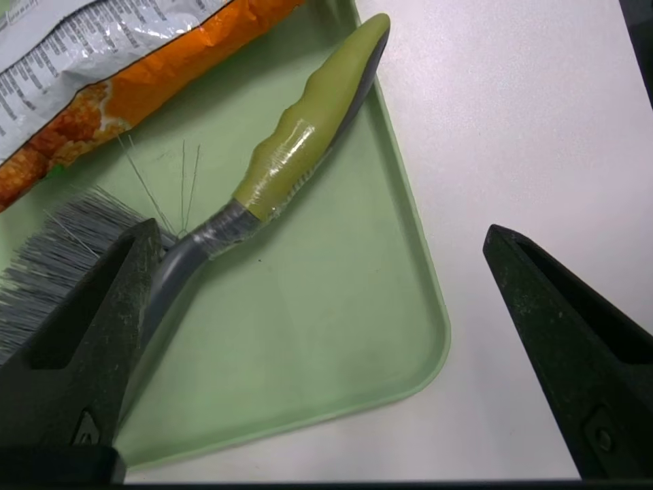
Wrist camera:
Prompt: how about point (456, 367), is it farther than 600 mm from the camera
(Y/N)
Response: N.

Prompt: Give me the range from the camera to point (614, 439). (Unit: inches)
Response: I'd estimate 3.1 in.

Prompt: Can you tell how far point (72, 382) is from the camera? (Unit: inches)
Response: That's 2.7 in.

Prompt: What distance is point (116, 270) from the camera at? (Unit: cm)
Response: I'd say 9.5 cm.

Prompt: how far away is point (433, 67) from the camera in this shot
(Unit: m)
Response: About 0.245 m from the camera.

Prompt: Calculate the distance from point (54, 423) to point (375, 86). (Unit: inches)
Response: It's about 8.5 in.

